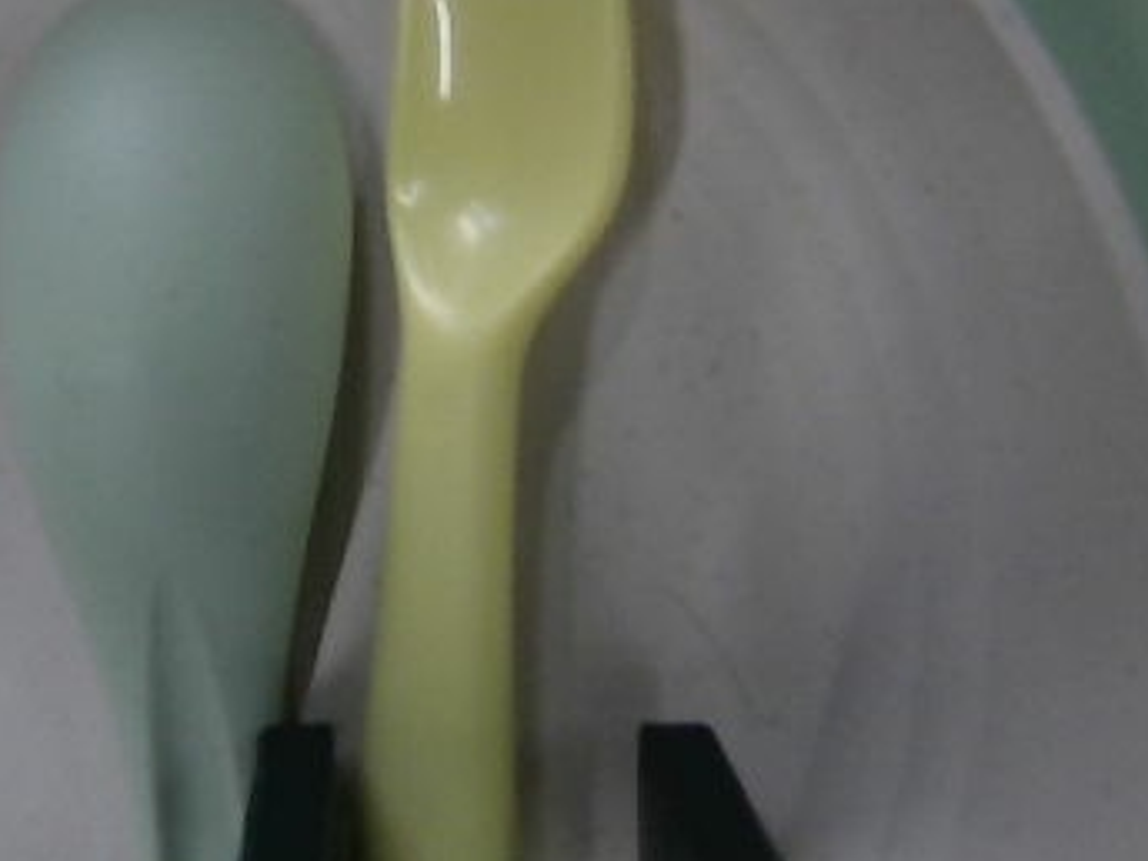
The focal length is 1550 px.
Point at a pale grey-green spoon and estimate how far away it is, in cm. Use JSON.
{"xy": [171, 298], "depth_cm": 14.6}
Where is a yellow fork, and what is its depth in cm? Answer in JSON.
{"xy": [482, 128], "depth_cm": 14.8}
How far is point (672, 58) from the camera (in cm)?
14.8
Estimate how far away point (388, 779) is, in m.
0.152
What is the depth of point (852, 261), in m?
0.145
